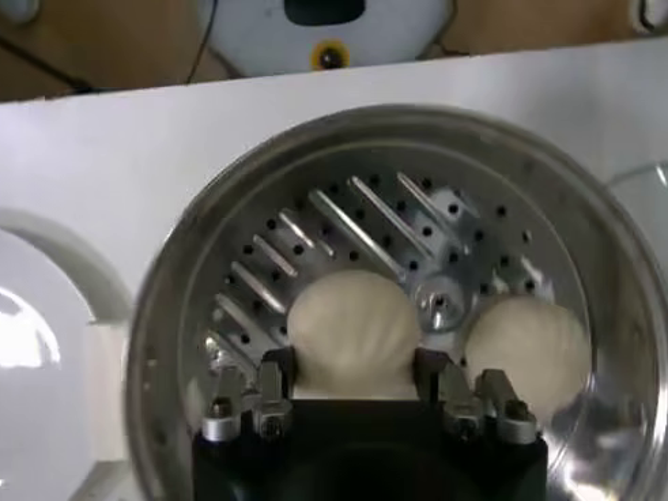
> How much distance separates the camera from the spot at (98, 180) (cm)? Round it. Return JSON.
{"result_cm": 44}
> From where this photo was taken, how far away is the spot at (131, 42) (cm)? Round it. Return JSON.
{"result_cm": 116}
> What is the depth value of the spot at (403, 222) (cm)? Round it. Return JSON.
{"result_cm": 30}
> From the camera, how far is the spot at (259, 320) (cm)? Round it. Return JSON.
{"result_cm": 30}
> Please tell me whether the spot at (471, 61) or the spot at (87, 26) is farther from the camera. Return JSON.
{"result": "spot at (87, 26)"}
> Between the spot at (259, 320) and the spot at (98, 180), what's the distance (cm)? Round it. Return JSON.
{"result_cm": 26}
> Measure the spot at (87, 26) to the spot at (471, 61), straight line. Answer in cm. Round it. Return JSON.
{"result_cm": 113}
